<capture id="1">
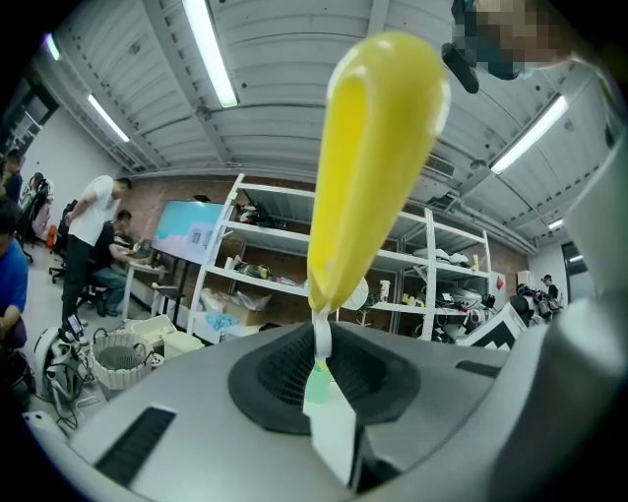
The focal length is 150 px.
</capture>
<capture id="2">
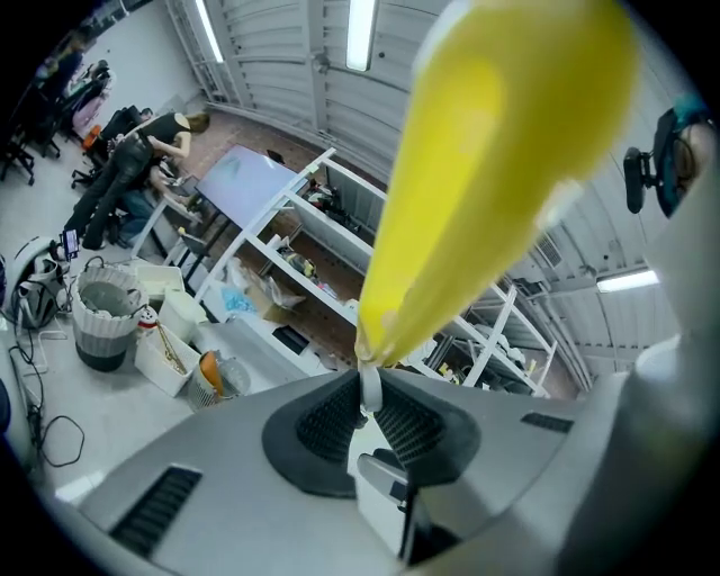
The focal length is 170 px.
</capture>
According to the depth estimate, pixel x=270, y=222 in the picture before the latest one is 4.1 feet from the camera.
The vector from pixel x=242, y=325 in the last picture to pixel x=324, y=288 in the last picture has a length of 3.5 feet.
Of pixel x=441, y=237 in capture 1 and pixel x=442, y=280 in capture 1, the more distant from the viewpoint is pixel x=442, y=280 in capture 1.
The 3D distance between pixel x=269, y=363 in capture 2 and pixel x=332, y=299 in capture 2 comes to 3.1 feet.
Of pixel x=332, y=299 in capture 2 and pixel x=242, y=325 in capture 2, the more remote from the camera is pixel x=242, y=325 in capture 2.
